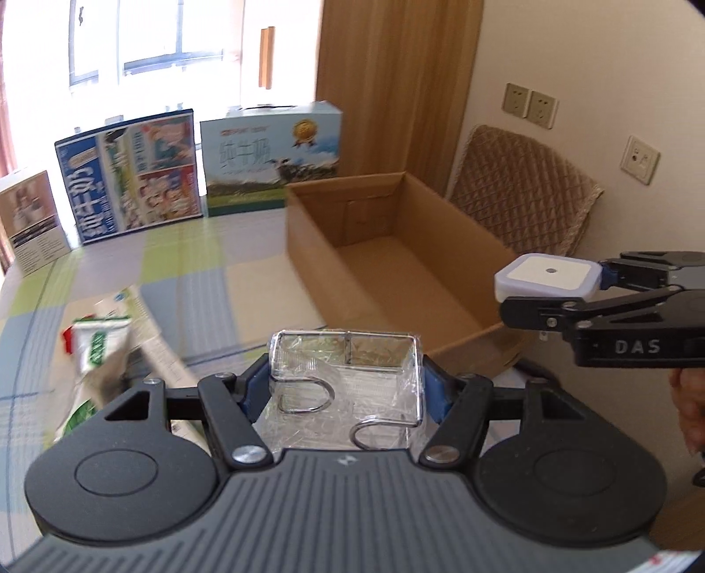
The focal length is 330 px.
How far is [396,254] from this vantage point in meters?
0.570

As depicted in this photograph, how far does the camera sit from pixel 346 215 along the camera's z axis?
0.532 m

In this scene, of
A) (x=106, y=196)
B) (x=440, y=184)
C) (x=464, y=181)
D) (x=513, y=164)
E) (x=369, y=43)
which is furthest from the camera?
(x=440, y=184)

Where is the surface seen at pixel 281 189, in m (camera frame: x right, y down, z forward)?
(-0.131, -0.180, 0.635)

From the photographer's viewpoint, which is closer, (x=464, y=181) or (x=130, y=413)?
(x=130, y=413)

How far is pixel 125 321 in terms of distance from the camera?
1.119 ft

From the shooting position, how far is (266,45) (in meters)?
0.817

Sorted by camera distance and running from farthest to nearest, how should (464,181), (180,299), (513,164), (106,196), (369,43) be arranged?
1. (464,181)
2. (513,164)
3. (369,43)
4. (106,196)
5. (180,299)

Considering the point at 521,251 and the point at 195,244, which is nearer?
the point at 195,244

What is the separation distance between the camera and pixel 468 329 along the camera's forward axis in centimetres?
45.0

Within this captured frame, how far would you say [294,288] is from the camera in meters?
0.484

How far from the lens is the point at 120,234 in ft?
1.759

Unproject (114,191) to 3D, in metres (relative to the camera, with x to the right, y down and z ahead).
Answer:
(-0.427, -0.162, 0.480)

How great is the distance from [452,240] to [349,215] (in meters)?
0.173

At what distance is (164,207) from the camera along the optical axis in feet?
1.826

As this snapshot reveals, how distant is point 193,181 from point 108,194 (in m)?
0.171

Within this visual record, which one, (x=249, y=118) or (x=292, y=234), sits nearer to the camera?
(x=292, y=234)

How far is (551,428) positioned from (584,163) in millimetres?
813

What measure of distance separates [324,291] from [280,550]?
1.189 feet

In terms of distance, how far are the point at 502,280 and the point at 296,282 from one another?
36.1cm

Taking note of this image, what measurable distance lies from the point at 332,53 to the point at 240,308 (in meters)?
0.580

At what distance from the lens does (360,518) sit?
1.71 inches

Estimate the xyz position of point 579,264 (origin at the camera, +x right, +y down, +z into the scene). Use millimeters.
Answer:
(150, -10, 173)
